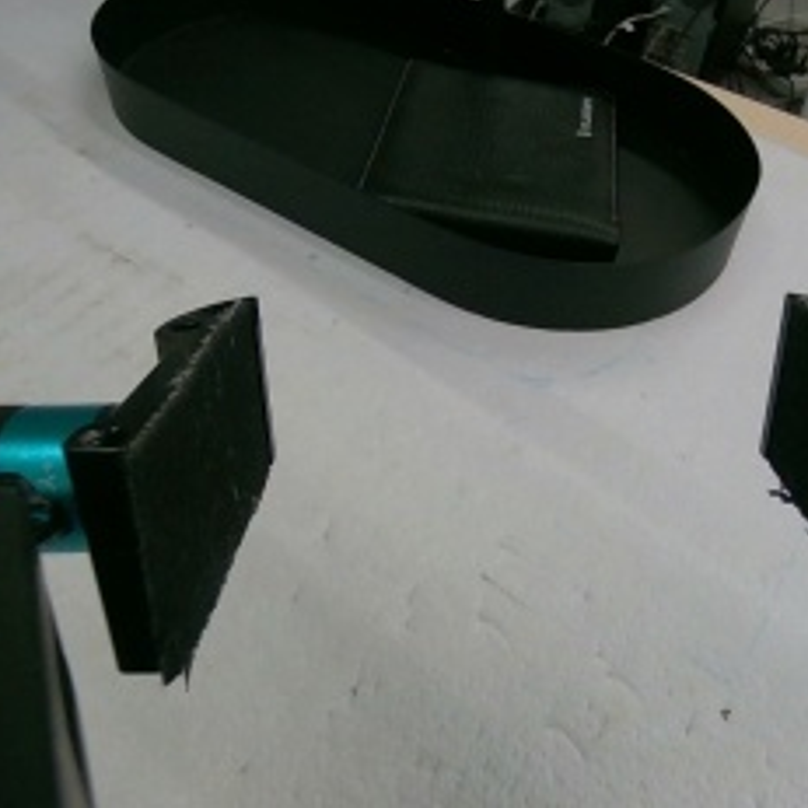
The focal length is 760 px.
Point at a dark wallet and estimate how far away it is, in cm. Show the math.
Pixel: (498, 145)
Endpoints: (379, 139), (613, 181)
Apparent size = sqrt((613 - 379)**2 + (181 - 139)**2) = 238 px
Real size ~ 9.3 cm
Depth = focal length * real size / apparent size = 760 * 9.3 / 238 = 29.7 cm
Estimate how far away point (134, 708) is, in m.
0.170
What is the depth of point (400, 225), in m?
0.254
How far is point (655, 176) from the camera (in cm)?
32.7
